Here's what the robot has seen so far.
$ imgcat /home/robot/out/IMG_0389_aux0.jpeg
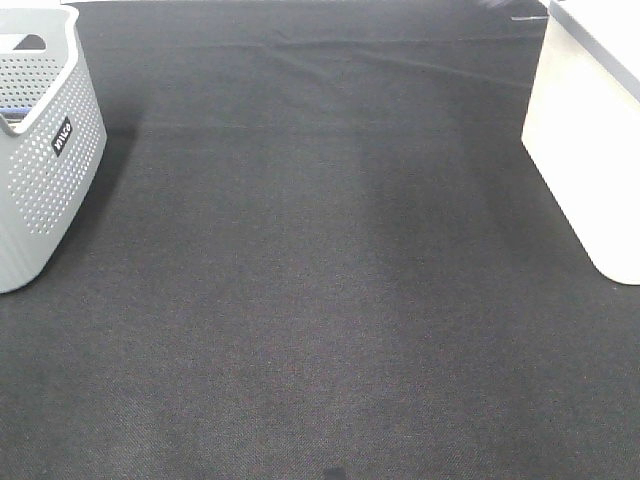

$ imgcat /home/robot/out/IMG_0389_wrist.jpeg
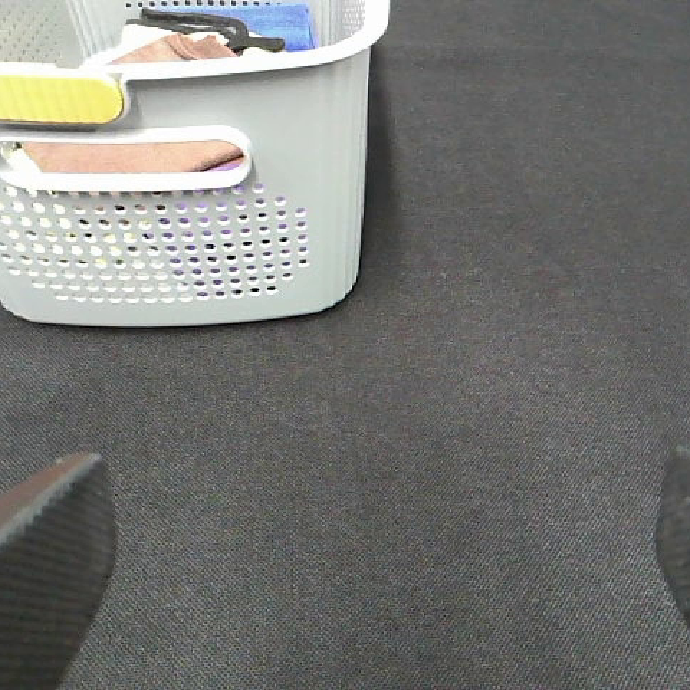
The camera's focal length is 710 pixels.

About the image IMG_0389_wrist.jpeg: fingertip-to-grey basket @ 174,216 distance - 27.1 cm.
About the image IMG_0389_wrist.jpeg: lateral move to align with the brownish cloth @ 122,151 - Left by 12.3 cm.
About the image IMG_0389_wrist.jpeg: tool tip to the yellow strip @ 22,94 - 25.4 cm.
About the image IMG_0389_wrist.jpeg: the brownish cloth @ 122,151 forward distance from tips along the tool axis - 24.8 cm.
